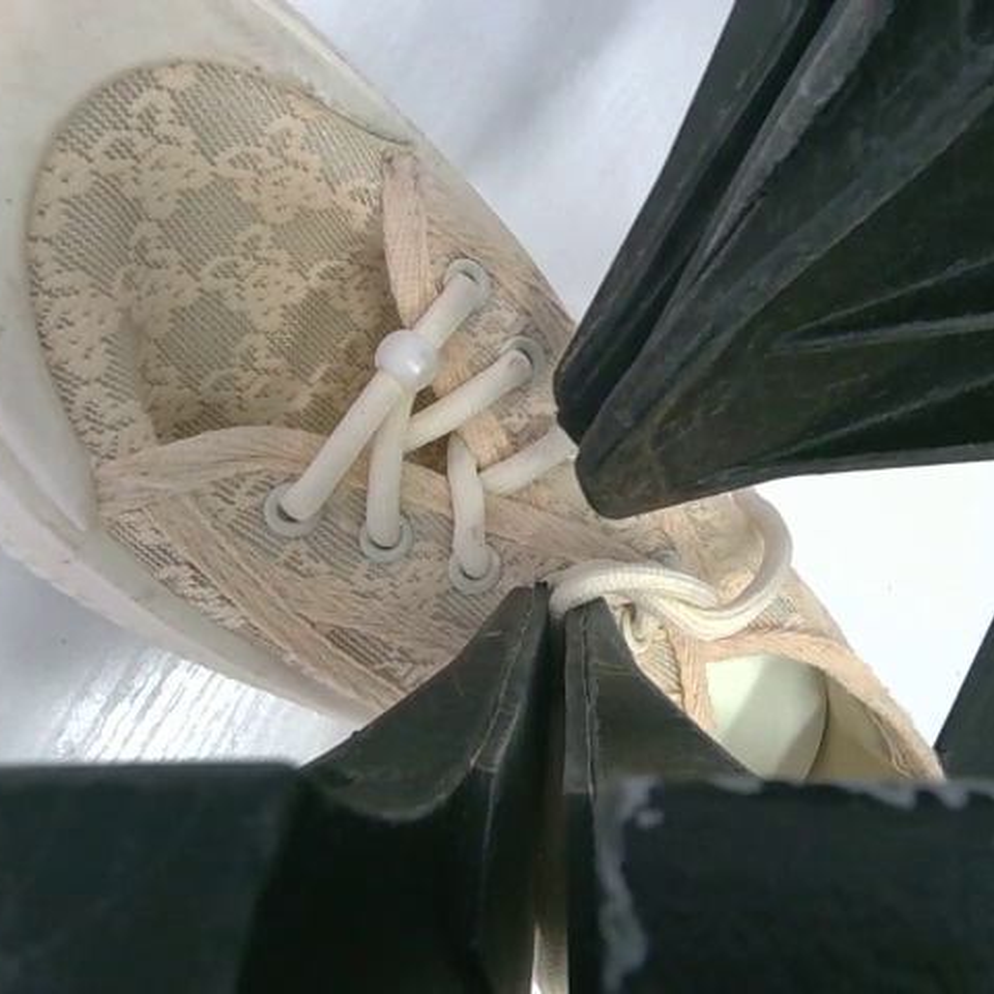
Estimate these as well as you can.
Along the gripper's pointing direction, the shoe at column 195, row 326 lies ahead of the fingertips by 29 mm.
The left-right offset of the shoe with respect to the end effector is 59 mm left.
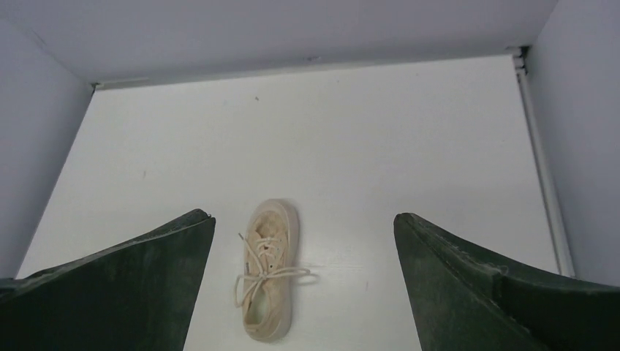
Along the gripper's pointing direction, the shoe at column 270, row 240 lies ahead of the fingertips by 187 mm.
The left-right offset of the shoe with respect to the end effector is 64 mm left.
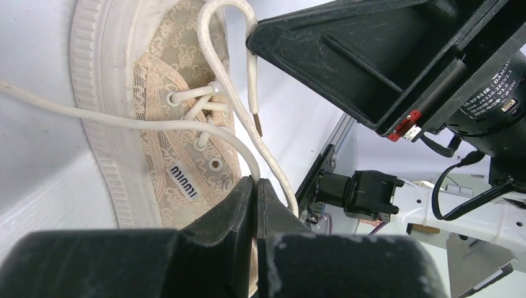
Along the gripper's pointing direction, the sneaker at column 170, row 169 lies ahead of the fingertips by 12 mm.
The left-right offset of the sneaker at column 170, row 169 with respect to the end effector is 53 mm left.
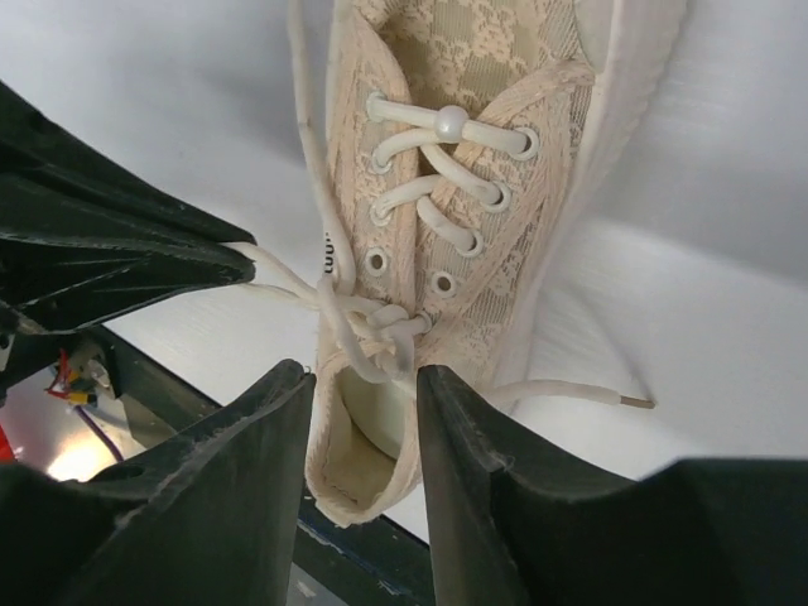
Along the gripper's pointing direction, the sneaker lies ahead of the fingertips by 42 mm.
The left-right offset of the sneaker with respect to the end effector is 26 mm right.
